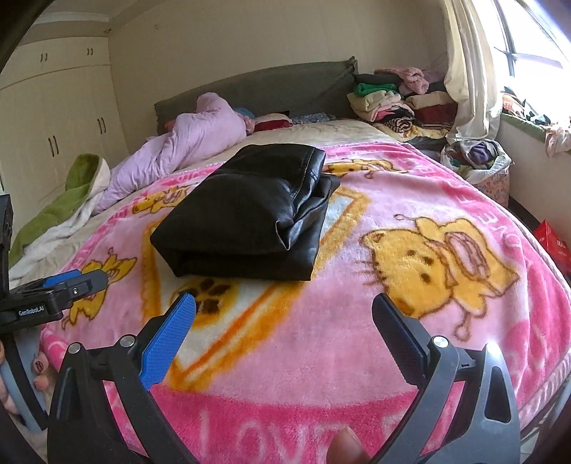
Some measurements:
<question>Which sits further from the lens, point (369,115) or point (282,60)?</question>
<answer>point (282,60)</answer>
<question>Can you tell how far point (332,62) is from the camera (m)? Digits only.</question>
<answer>1.62</answer>
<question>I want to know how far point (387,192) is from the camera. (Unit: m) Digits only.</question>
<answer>0.38</answer>
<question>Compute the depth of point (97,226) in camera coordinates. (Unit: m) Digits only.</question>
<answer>0.58</answer>
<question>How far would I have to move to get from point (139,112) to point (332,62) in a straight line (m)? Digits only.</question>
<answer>2.31</answer>
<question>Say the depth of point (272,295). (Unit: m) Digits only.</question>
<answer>0.22</answer>
